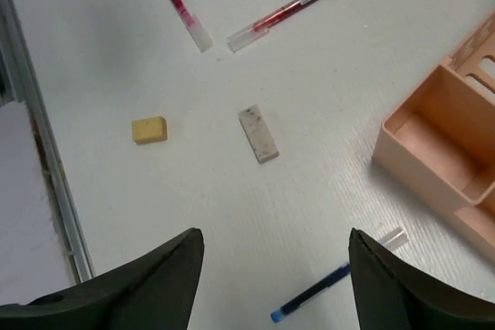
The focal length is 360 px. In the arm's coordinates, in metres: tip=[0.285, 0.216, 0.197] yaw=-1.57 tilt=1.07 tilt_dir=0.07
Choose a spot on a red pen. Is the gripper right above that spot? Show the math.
Red pen: at (258, 29)
Going straight down, the gripper lands at: (310, 251)
Offset right in the image ≈ -0.051 m
Offset up in the image ≈ 0.227 m
Image right, in the arm's axes = (cos(yaw), sin(yaw)) = (cos(-1.57), sin(-1.57)) = (0.001, -1.000)
Image up, in the arm's axes = (-sin(yaw), cos(yaw)) = (1.000, 0.001)
Move = offset right × image right + offset up × image up = -0.051 × (0.001, -1.000) + 0.227 × (1.000, 0.001) = (0.227, 0.051) m
Goal = tip + move = (0.285, 0.216) + (0.227, 0.051) = (0.512, 0.267) m
Distance to move = √(0.227² + 0.051²) = 0.233 m
Lined up (within 0.02 m)? 0.233 ≥ 0.02, so no
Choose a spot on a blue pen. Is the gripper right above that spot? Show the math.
Blue pen: at (395, 238)
Going straight down, the gripper lands at: (310, 251)
Offset right in the image ≈ 0.078 m
Offset up in the image ≈ 0.011 m
Image right, in the arm's axes = (cos(yaw), sin(yaw)) = (cos(-1.57), sin(-1.57)) = (0.001, -1.000)
Image up, in the arm's axes = (-sin(yaw), cos(yaw)) = (1.000, 0.001)
Move = offset right × image right + offset up × image up = 0.078 × (0.001, -1.000) + 0.011 × (1.000, 0.001) = (0.011, -0.078) m
Goal = tip + move = (0.285, 0.216) + (0.011, -0.078) = (0.296, 0.138) m
Distance to move = √(0.011² + (-0.078)²) = 0.079 m
Lined up (within 0.02 m)? 0.079 ≥ 0.02, so no
